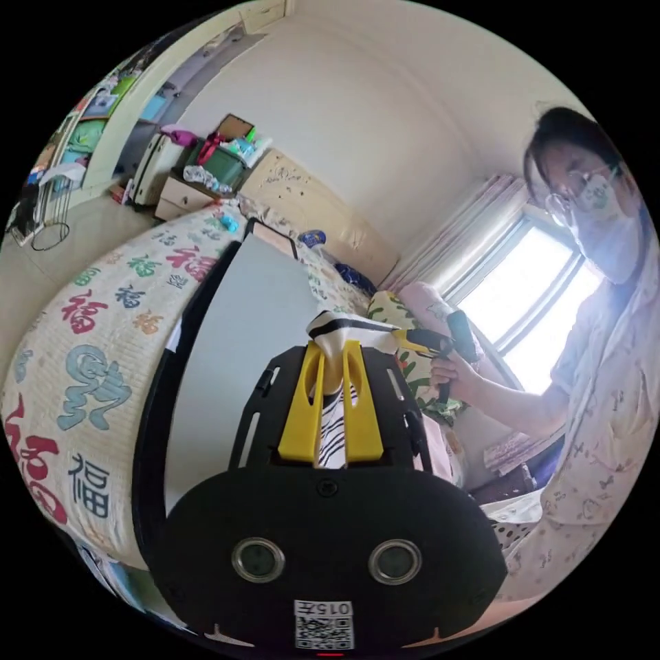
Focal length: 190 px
true distance the surface at column 476, row 441 to the surface at column 436, row 182 ... 315 centimetres
depth at the surface at column 476, row 441 ... 117 centimetres
the surface at column 436, row 182 depth beyond the surface at column 206, row 215 ... 100 centimetres
